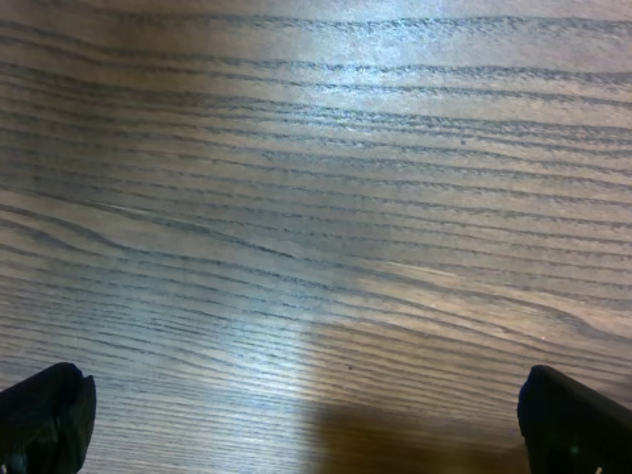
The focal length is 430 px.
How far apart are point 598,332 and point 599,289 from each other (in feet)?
0.078

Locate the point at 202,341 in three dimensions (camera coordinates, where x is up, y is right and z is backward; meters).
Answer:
(-0.042, -0.046, -0.171)

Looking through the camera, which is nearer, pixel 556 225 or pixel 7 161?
pixel 7 161

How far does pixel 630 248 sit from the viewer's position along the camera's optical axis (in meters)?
0.180

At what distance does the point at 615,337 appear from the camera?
19.9 cm

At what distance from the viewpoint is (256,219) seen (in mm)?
153

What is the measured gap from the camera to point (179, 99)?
0.133 meters

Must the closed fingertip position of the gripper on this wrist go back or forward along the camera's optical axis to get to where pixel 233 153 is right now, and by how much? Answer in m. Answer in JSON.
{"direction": "forward", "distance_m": 0.048}

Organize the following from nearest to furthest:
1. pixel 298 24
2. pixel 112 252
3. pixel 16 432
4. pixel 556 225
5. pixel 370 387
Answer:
pixel 16 432, pixel 298 24, pixel 112 252, pixel 556 225, pixel 370 387

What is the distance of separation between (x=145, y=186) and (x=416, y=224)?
98 millimetres

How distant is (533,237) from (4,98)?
0.630 ft

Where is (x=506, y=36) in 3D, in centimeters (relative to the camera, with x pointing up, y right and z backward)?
(6.4, 6.1, -14.0)

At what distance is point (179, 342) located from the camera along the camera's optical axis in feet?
0.557

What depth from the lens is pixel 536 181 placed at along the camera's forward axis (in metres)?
0.162

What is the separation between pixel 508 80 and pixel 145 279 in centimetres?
14.5

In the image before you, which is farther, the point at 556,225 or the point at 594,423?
the point at 556,225

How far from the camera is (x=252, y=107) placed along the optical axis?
0.137m

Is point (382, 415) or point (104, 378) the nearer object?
point (104, 378)

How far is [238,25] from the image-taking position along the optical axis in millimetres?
127

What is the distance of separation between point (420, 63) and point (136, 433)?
0.190m

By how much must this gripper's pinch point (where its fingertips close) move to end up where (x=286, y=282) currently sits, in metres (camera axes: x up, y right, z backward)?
(0.017, -0.005, -0.070)

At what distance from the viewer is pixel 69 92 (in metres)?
0.128

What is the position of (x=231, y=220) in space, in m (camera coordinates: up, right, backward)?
(0.006, -0.031, -0.152)

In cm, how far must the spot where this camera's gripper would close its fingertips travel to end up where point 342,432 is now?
12.3

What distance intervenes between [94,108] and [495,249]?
0.153 m

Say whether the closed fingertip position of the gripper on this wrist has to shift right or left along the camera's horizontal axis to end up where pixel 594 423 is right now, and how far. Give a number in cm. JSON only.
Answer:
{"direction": "right", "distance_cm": 5.3}

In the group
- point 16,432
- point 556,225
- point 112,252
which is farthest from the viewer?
point 556,225
